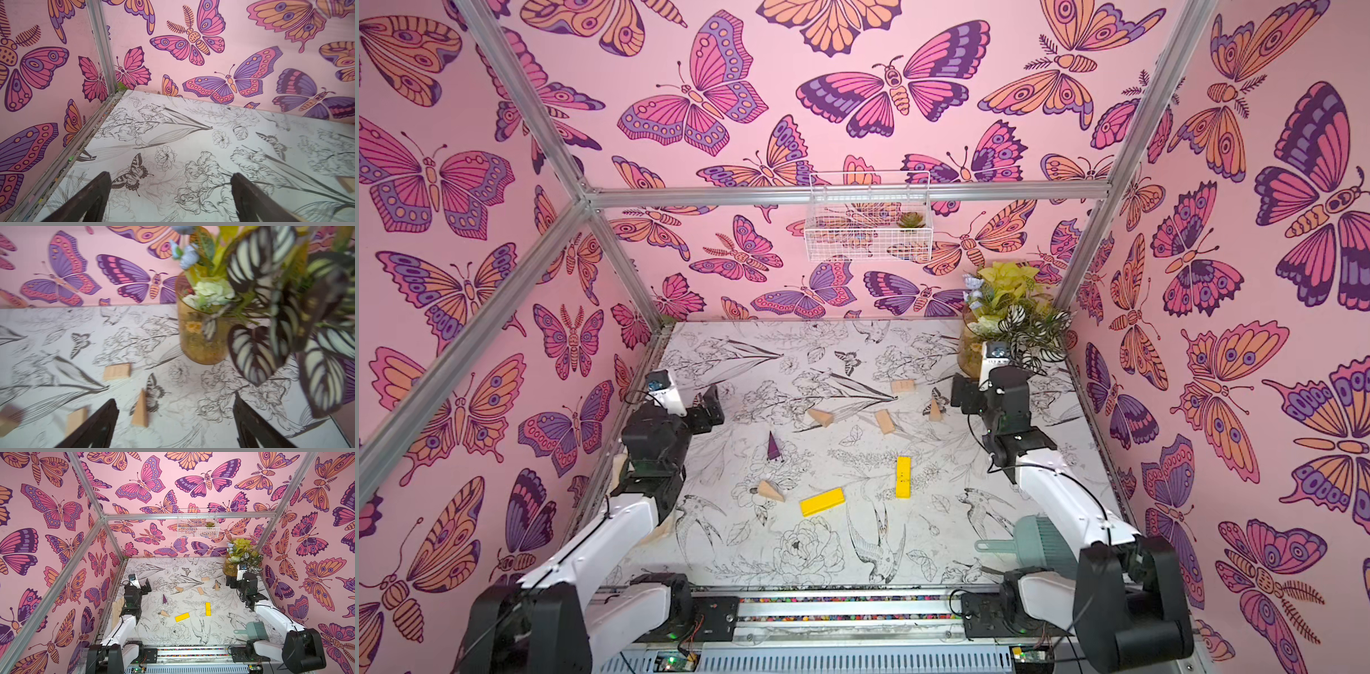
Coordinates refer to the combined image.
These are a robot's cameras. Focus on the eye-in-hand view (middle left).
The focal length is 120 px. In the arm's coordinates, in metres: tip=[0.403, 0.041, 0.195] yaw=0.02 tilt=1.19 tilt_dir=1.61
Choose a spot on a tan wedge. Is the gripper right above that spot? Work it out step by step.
Tan wedge: at (140, 410)
Going straight down, the gripper lands at: (179, 433)
Gap right in the image ≈ -0.074 m
Gap up in the image ≈ 0.029 m
Image right, in the arm's axes = (cos(yaw), sin(yaw)) = (cos(0.02), sin(0.02)) = (1.000, 0.020)
Image up, in the arm's axes = (-sin(yaw), cos(yaw)) = (-0.020, 1.000)
Move = gap right × image right + gap up × image up = -0.074 × (1.000, 0.020) + 0.029 × (-0.020, 1.000) = (-0.075, 0.028) m
Target = tip + move = (0.403, 0.041) + (-0.075, 0.028) = (0.328, 0.069) m
Distance to move = √((-0.075)² + 0.028²) = 0.080 m
Lined up (within 0.02 m)? 0.080 ≥ 0.02, so no
